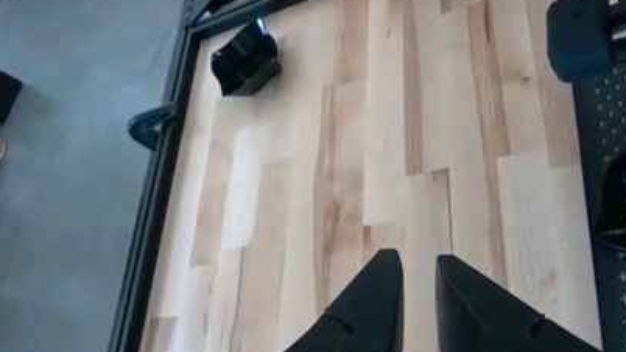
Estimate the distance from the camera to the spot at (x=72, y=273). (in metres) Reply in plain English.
From the look of it, the spot at (x=72, y=273) is 2.18 meters from the camera.
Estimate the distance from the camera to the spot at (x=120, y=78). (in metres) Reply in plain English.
From the look of it, the spot at (x=120, y=78) is 2.59 meters from the camera.
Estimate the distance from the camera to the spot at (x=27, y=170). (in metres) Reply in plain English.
From the look of it, the spot at (x=27, y=170) is 2.71 meters from the camera.
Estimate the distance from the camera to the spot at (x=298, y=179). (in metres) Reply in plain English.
From the look of it, the spot at (x=298, y=179) is 0.55 meters from the camera.
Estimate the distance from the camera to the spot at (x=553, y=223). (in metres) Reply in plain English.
From the look of it, the spot at (x=553, y=223) is 0.38 meters from the camera.
